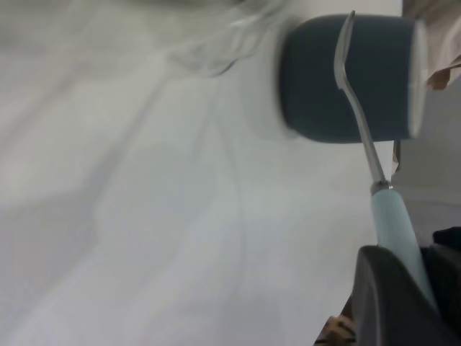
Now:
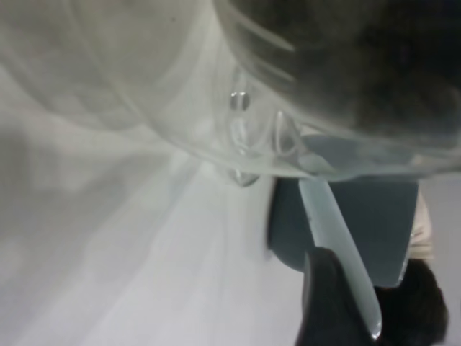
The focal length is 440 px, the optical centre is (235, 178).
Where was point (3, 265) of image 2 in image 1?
[18, 166]
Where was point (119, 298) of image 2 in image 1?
[134, 184]
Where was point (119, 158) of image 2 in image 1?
[92, 76]
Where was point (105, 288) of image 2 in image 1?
[117, 177]
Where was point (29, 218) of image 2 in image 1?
[27, 132]
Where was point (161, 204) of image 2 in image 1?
[149, 106]
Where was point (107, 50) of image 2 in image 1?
out of view
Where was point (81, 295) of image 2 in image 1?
[95, 183]
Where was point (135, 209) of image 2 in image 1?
[124, 114]
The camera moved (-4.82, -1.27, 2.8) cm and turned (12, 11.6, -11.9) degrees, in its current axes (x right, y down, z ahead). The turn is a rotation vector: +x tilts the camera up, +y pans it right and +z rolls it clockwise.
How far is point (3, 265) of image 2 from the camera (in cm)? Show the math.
In image 1: (18, 166)
Lens distortion: small
With the camera's turn undone = (18, 166) rotated by (-12, -11.6, 11.9) degrees = (-110, 202)
Parallax in x = -110 − 3 = -113 px
Pixels from centre = -110 − 235 = -345 px
Depth = (focal length × move right − pixels from centre × move ahead) / parallax = (440 × (-4.82) − (-345) × 2.8) / (-113) = (-2120.8 − (-966)) / (-113) = -1154.8 / (-113) = 10.2 cm
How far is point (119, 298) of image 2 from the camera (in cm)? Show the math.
In image 1: (134, 184)
Lens distortion: small
With the camera's turn undone = (134, 184) rotated by (-12, -11.6, 11.9) degrees = (22, 248)
Parallax in x = 22 − 119 = -97 px
Pixels from centre = 22 − 235 = -213 px
Depth = (focal length × move right − pixels from centre × move ahead) / parallax = (440 × (-4.82) − (-213) × 2.8) / (-97) = (-2120.8 − (-596.4)) / (-97) = -1524.4 / (-97) = 15.7 cm
